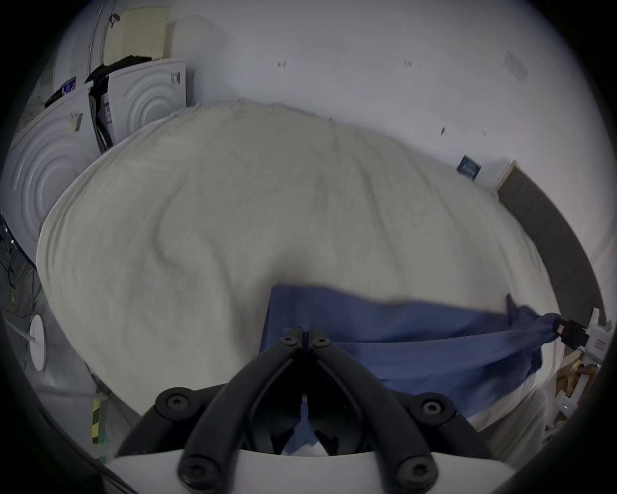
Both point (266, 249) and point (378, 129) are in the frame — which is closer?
point (266, 249)

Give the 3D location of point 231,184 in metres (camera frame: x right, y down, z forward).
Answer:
(-0.129, -0.105, 0.282)

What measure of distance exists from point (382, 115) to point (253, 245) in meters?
1.052

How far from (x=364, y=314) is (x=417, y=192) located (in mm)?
370

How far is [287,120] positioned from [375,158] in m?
0.372

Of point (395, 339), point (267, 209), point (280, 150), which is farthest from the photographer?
point (280, 150)

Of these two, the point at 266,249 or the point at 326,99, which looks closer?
the point at 266,249

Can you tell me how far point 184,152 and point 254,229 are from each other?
0.309 meters

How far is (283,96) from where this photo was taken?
82.2 centimetres

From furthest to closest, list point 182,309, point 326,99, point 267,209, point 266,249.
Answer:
point 326,99 > point 267,209 > point 266,249 > point 182,309

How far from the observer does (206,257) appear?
7.62 inches

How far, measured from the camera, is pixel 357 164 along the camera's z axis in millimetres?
414

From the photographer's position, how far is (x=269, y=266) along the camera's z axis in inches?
8.07

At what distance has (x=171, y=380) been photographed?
10.8 cm

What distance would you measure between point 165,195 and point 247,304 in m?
0.239

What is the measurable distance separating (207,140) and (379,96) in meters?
0.908

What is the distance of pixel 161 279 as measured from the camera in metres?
0.163

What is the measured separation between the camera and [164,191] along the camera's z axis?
0.801 feet

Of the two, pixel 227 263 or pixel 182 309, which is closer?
pixel 182 309

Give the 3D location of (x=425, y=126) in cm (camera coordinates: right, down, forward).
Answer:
(67.5, -69.5, 77.1)

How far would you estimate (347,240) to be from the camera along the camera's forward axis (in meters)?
0.252

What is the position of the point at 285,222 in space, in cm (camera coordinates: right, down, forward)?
(-3.1, -3.3, 25.0)

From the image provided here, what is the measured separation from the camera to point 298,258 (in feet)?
0.719
